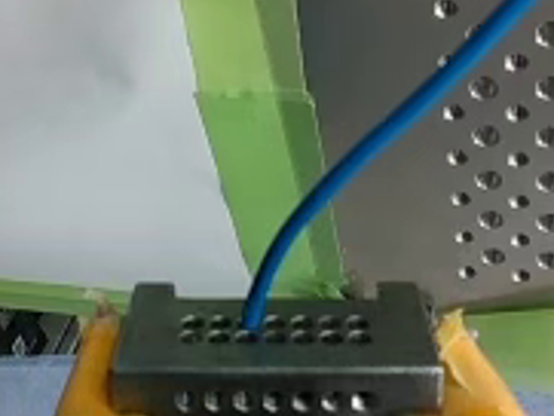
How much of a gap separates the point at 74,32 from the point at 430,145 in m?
0.132

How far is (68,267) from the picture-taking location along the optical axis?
43.6 centimetres

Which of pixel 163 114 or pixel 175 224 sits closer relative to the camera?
pixel 163 114

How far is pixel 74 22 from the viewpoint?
1.066 ft

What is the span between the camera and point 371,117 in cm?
31.7

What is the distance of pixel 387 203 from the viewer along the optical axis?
346 mm

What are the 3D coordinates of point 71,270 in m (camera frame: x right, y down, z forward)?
(-0.098, 0.030, 0.438)

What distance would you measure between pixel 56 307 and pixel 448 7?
0.269 metres

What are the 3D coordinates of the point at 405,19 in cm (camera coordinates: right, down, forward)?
(4.0, -5.8, 28.6)

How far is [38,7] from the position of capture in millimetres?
326

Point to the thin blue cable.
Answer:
(460, 65)

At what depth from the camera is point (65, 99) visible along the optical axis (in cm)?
35.4

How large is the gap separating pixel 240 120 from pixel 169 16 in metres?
0.047

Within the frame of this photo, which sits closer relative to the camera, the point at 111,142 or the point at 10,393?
the point at 111,142

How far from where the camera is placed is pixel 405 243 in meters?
0.359

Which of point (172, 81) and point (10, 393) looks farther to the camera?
point (10, 393)

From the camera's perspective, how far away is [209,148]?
349 millimetres

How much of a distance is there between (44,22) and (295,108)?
0.313 ft
